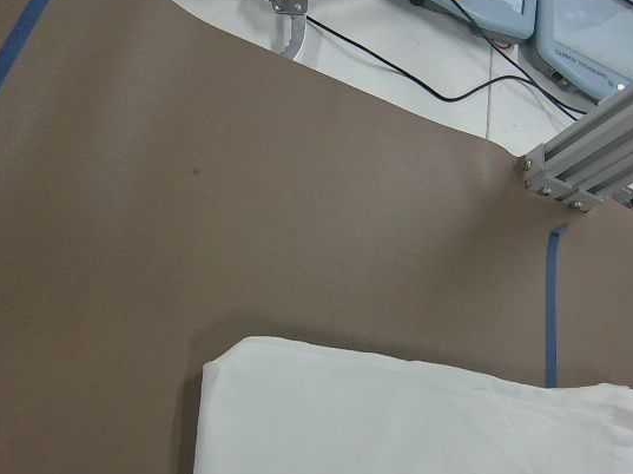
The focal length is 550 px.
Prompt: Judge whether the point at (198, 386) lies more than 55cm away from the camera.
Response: no

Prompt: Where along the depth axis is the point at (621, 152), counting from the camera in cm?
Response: ~37.8cm

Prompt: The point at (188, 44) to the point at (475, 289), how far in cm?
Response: ~26.1cm

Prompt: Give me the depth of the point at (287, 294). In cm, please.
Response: ~33.3cm

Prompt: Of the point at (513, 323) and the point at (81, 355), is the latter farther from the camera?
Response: no

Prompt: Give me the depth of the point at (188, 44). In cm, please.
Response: ~37.5cm

